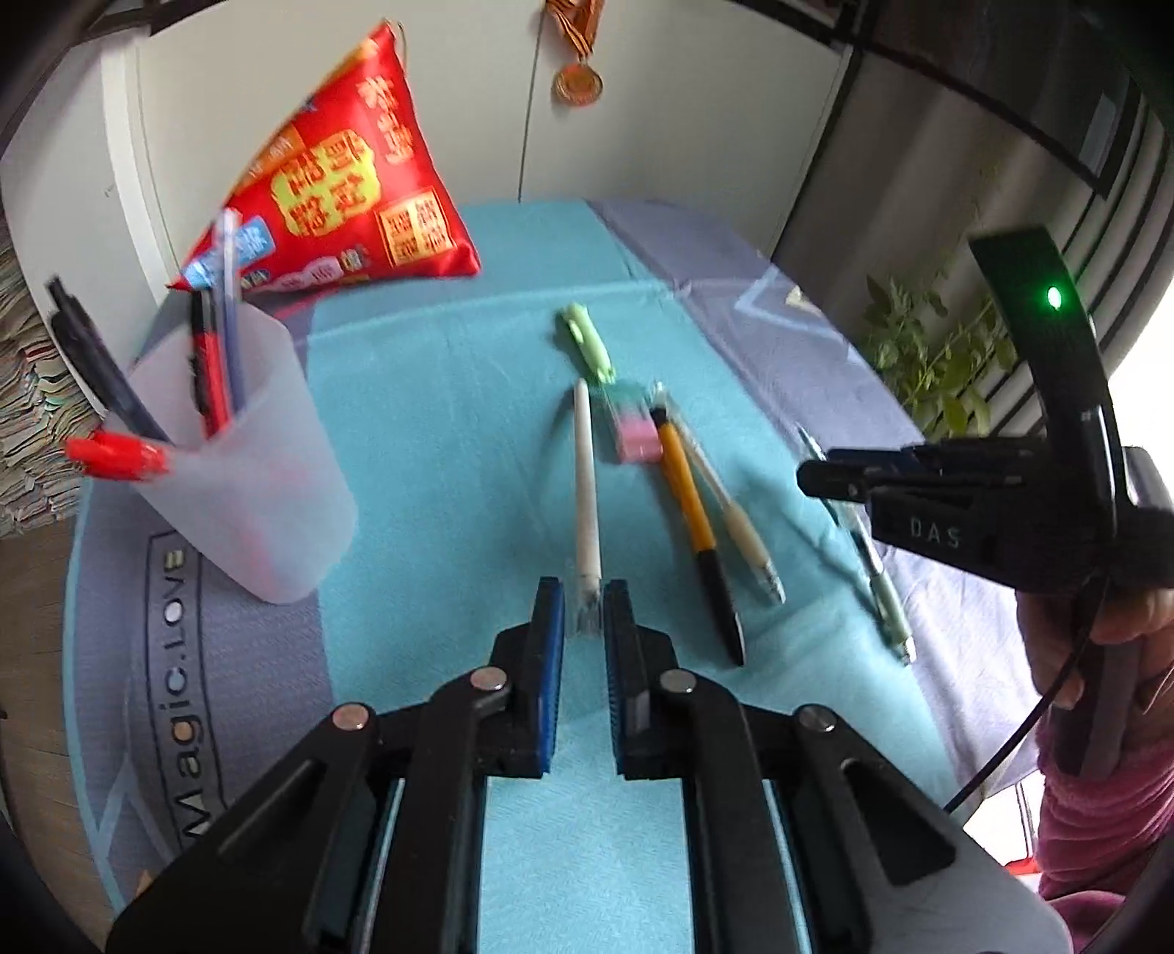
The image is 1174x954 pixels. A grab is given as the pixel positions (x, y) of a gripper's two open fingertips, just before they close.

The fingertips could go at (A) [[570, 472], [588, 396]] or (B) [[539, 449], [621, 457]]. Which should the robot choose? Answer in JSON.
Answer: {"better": "B", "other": "too_narrow"}

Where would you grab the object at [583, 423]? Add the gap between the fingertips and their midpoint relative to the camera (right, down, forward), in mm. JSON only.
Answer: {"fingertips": [[551, 427], [610, 434]], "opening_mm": 29, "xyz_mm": [-4, -23, 218]}

